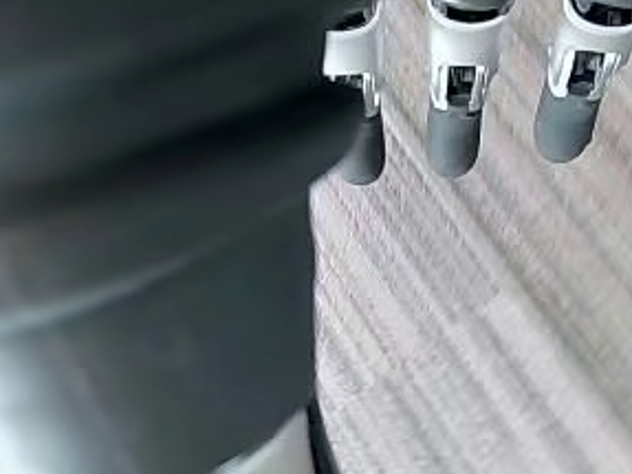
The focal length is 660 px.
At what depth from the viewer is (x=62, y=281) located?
56 millimetres

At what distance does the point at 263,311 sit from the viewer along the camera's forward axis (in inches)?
2.68

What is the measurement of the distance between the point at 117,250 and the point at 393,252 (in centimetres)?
61.9

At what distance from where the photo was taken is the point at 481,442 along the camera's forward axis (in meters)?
0.634

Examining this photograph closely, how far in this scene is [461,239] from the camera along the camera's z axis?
629mm

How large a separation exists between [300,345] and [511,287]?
0.564 metres

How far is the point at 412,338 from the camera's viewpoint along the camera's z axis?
2.181 feet

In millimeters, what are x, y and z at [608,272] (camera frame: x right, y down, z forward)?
(257, 32, 560)

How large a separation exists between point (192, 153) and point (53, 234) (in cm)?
1.2

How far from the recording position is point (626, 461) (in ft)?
1.850

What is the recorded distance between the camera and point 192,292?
0.062 metres

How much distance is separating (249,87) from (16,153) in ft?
0.062

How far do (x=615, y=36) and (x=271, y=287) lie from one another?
11.0 centimetres

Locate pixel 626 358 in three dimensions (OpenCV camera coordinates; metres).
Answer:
(0.271, 0.107, 0.558)

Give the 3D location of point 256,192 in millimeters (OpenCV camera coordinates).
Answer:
(-5, -4, 62)

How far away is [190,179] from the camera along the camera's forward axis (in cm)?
5.7

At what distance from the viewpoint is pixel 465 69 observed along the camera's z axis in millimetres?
164
